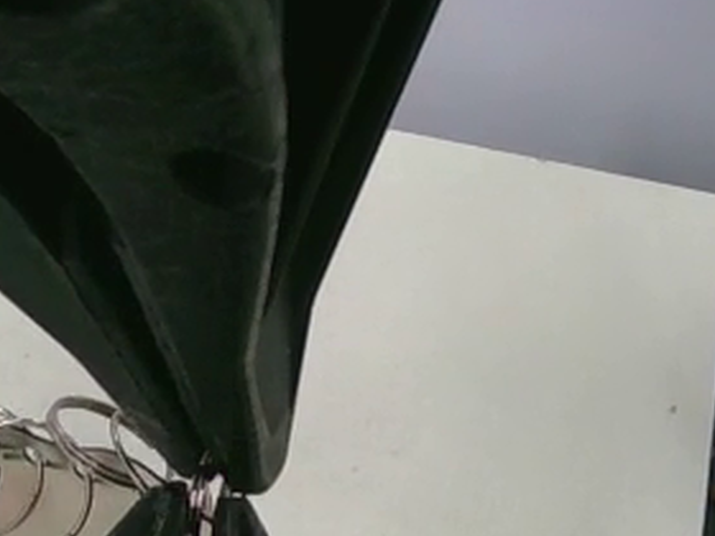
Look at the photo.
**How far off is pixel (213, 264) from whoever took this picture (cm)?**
9.8cm

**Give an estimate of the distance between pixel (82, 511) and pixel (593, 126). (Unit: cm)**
58.6cm

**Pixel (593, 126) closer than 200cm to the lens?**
Yep

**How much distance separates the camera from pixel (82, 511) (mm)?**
150mm

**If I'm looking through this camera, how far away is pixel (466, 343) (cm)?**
50.9cm

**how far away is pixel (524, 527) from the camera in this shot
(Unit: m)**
0.420m

